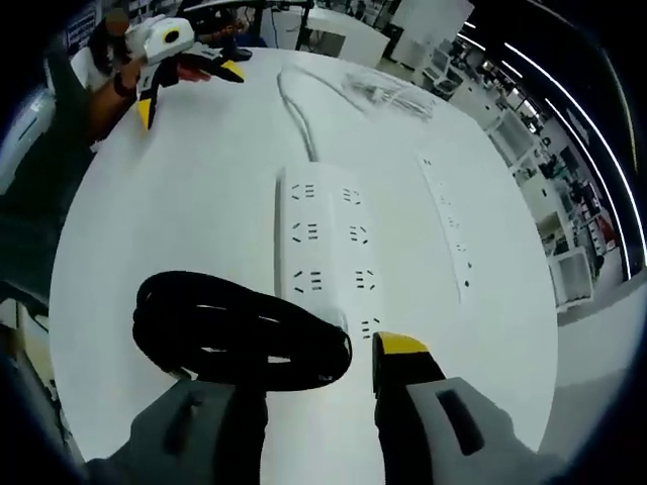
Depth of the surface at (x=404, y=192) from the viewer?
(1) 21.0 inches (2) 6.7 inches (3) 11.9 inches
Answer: (3) 11.9 inches
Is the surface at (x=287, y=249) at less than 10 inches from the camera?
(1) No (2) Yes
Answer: (2) Yes
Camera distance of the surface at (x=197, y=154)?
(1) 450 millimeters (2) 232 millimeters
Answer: (2) 232 millimeters
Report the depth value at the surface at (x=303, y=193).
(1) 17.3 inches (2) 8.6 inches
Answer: (2) 8.6 inches
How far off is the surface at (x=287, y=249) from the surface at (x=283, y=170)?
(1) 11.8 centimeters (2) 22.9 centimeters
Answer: (1) 11.8 centimeters
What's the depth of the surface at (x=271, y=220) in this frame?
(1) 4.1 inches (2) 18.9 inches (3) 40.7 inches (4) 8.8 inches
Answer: (4) 8.8 inches
